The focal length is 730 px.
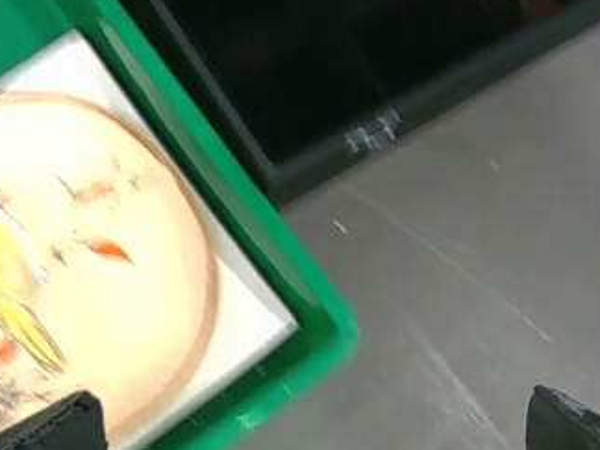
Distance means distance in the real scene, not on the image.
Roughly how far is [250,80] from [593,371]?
277mm

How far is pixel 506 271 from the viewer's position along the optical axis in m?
0.46

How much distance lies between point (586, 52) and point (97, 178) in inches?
13.64

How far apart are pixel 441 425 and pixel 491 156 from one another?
7.08 inches

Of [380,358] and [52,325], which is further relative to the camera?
[380,358]

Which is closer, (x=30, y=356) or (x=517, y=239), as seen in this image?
(x=30, y=356)

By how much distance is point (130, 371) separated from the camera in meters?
0.38

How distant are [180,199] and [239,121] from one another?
5.9 cm

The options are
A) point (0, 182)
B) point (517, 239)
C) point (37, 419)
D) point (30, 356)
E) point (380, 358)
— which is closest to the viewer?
point (37, 419)

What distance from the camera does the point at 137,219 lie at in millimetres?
403

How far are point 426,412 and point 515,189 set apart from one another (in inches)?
6.28

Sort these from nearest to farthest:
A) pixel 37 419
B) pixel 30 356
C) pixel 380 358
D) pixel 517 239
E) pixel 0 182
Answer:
pixel 37 419 < pixel 30 356 < pixel 0 182 < pixel 380 358 < pixel 517 239

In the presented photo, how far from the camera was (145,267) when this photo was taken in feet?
1.30

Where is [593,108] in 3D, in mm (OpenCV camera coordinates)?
(203, -80, 509)

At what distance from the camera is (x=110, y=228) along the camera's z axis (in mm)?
400

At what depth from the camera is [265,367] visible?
389 millimetres

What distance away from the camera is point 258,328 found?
0.40m

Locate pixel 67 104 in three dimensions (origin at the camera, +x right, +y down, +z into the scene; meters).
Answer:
(-0.130, -0.066, 0.415)

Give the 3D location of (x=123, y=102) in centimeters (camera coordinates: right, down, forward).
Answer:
(-10.1, -6.9, 42.4)

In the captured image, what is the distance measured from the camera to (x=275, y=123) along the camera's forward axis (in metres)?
0.41

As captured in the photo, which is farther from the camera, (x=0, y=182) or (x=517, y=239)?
(x=517, y=239)

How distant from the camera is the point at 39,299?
1.261 feet

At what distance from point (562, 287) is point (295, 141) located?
0.658ft
